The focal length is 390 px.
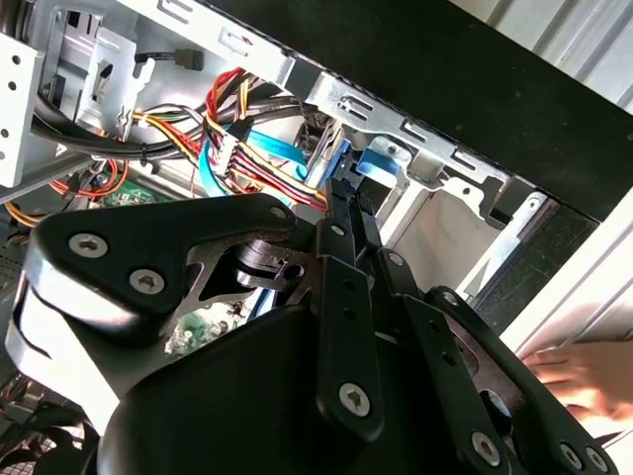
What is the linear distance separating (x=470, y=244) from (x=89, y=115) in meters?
0.248

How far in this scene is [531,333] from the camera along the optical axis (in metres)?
0.383

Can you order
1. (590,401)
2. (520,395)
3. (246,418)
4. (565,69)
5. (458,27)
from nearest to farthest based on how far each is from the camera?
(246,418) → (520,395) → (458,27) → (565,69) → (590,401)

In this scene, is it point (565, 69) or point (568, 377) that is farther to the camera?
point (568, 377)

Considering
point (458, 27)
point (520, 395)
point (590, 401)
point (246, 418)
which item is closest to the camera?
point (246, 418)

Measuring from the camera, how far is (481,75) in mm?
129

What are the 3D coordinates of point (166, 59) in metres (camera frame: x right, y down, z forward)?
(-0.109, -0.129, 0.286)

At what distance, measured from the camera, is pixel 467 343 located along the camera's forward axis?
4.38 inches

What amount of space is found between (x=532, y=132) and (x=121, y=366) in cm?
14.2

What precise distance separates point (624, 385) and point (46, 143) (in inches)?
19.96

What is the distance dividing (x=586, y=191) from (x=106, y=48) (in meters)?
0.265

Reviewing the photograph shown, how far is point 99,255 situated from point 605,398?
1.446 ft

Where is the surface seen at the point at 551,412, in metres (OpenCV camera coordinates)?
(0.055, 0.041, 0.090)

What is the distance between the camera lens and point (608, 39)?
27.7 centimetres

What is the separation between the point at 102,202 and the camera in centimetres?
32.6

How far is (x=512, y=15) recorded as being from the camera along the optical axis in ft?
0.897

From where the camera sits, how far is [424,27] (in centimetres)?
12.4

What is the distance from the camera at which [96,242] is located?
0.073 m

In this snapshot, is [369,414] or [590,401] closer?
[369,414]

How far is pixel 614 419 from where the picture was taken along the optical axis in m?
0.353

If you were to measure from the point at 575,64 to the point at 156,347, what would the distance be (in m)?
0.340

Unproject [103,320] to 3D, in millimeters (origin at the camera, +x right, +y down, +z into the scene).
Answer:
(-37, 15, 68)

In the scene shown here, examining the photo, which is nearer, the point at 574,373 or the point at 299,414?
the point at 299,414
